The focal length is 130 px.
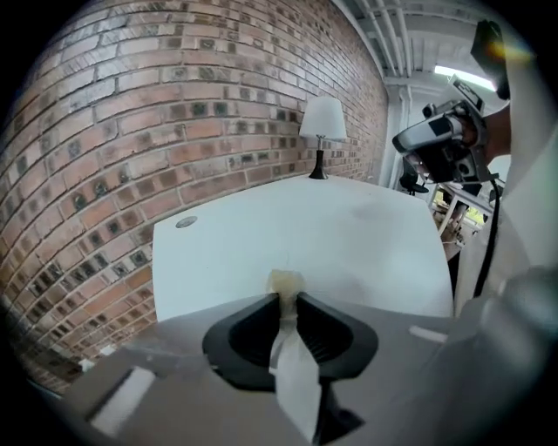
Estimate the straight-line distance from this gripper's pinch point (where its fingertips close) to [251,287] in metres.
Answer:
0.068

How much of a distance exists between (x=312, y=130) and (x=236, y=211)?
1.450 ft

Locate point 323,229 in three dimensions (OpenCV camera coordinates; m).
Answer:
(0.079, 0.004, 0.254)

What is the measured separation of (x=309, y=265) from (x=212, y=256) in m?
0.155

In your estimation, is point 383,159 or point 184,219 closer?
point 184,219

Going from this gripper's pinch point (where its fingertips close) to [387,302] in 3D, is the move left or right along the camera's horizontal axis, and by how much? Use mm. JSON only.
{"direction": "right", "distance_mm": 118}

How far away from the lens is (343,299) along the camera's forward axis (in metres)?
0.135

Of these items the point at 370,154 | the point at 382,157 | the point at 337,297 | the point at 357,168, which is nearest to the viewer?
the point at 337,297

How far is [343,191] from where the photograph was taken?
0.452 meters

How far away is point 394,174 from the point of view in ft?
7.767

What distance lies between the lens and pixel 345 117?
2.624 ft

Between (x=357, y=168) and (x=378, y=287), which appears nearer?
(x=378, y=287)

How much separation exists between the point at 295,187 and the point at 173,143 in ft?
1.384

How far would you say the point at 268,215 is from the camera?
1.020 feet

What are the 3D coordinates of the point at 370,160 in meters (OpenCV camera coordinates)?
(1.306, -1.004, 1.645)

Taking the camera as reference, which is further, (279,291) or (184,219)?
(184,219)

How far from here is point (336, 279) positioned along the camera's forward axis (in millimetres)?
159

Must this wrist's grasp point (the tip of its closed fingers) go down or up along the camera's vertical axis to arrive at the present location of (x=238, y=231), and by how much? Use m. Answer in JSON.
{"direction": "up", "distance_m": 0.046}

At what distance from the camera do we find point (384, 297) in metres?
0.127

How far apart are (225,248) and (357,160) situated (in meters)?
1.608

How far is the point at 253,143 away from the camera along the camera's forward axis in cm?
43.9

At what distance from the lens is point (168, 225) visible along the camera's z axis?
292 mm

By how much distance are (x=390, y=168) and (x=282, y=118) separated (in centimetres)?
337.4

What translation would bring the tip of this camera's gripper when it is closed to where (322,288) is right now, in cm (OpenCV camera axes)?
(4.0, 2.2, 4.0)

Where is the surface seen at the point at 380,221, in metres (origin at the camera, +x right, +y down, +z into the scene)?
(0.228, -0.014, 0.268)

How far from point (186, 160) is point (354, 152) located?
140.3cm

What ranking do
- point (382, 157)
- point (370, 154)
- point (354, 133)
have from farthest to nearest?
point (382, 157)
point (370, 154)
point (354, 133)
